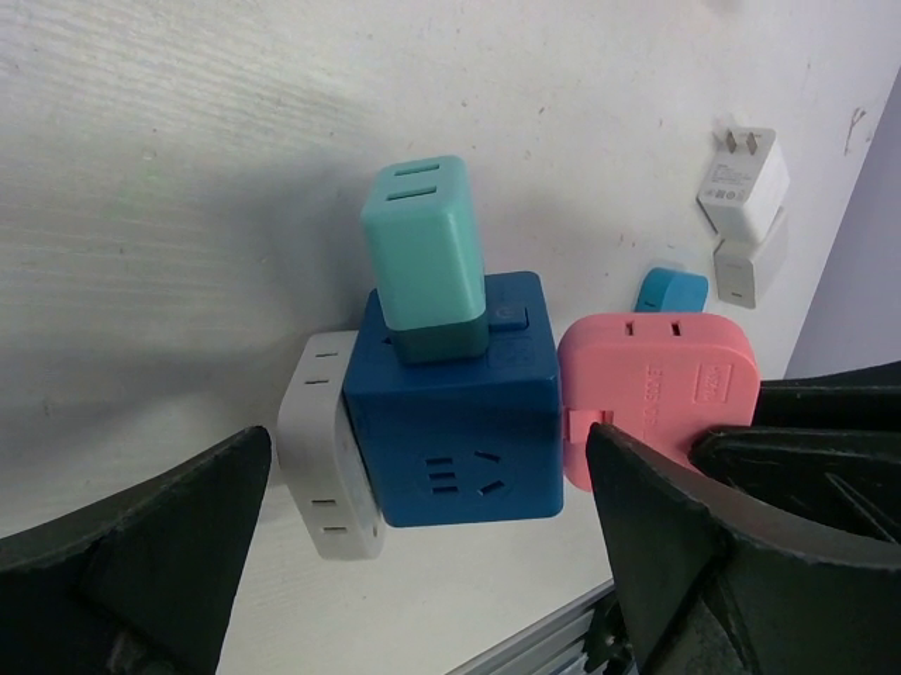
Q1. Starting at the blue block near (458, 436) in the picture, which direction, left or right, leads horizontally to the white charger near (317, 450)? Format: JSON
A1. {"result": "left"}

Q2. If the blue block near (458, 436) slides right in the image, does the sideways gap between it and the white charger get smaller? Format: JSON
A2. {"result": "no"}

